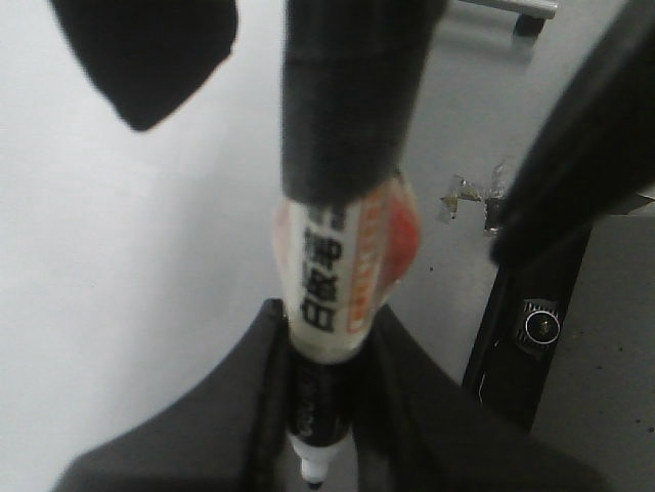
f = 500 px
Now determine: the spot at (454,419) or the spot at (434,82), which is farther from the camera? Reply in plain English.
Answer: Given the spot at (454,419) and the spot at (434,82), the farther one from the lens is the spot at (434,82).
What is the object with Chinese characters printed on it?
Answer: It is a whiteboard marker.
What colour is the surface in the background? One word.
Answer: Grey
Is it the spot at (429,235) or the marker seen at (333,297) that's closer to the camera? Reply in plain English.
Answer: Weighing the spot at (429,235) against the marker seen at (333,297) for camera distance, the nearer is the marker seen at (333,297).
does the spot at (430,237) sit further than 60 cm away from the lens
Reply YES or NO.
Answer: YES.
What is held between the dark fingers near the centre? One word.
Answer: Marker
